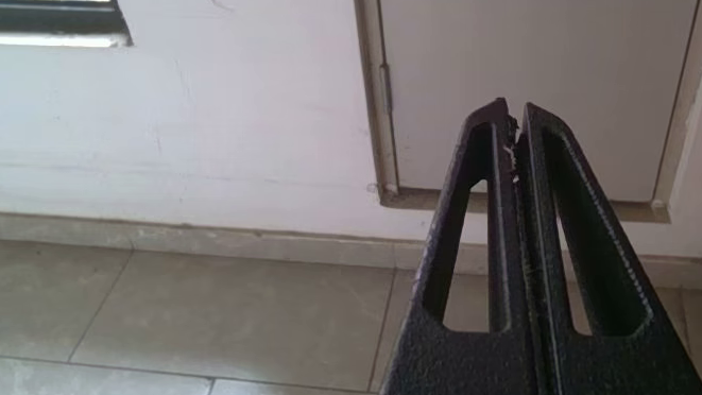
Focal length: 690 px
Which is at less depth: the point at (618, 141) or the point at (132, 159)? the point at (618, 141)
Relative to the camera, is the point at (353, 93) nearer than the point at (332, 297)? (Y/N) Y
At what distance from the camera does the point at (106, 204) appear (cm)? 159cm
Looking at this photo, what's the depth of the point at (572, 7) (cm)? 103cm
